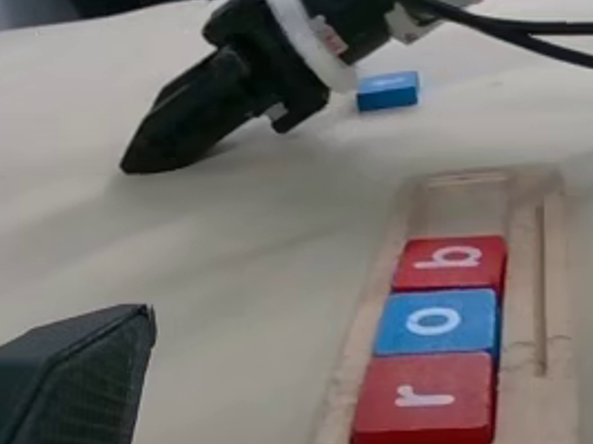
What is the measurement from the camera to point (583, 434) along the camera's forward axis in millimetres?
185

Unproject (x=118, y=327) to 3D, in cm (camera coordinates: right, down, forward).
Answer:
(-1.8, 1.1, 9.2)

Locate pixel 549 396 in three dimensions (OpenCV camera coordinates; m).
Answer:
(0.056, 0.039, 0.188)

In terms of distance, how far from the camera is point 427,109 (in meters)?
0.399

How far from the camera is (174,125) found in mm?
384

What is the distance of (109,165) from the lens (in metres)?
0.420

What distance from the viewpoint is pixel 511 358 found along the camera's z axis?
0.668 feet

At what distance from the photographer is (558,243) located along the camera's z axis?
25.3cm

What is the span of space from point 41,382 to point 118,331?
0.019 m

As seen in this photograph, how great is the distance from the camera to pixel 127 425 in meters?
0.094

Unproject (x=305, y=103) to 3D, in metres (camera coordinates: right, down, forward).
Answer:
(0.005, -0.050, 0.377)

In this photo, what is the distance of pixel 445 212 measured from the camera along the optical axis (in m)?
0.288

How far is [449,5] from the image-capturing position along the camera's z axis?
1.112 ft
